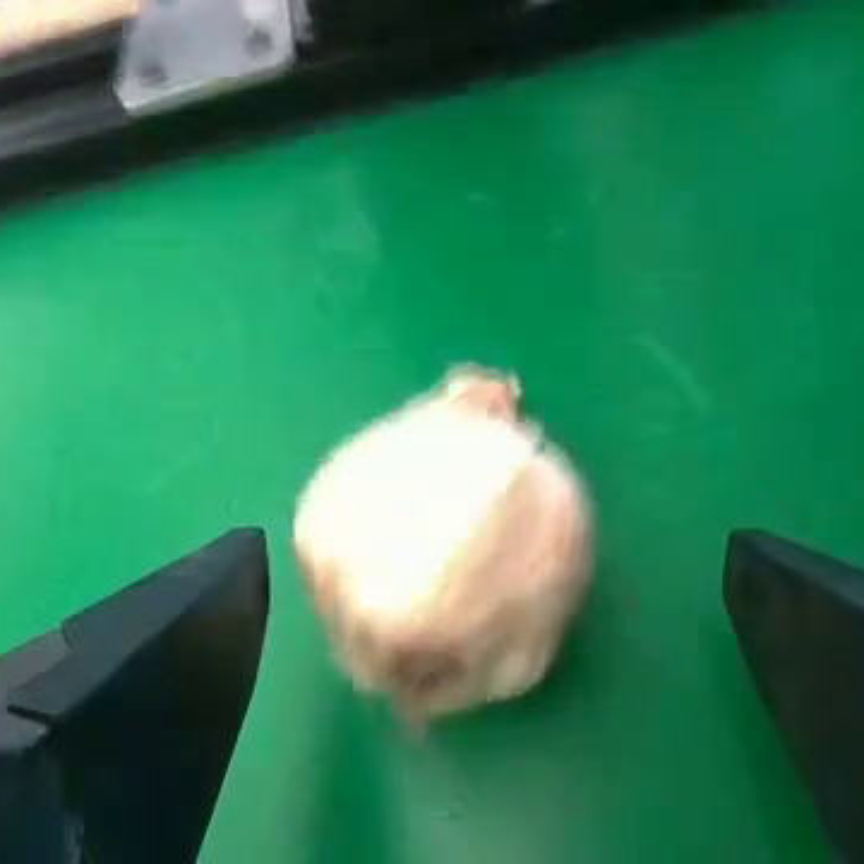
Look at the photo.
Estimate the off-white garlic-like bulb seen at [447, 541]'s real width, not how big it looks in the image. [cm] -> 4.1 cm.
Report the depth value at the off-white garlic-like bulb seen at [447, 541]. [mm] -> 97 mm.
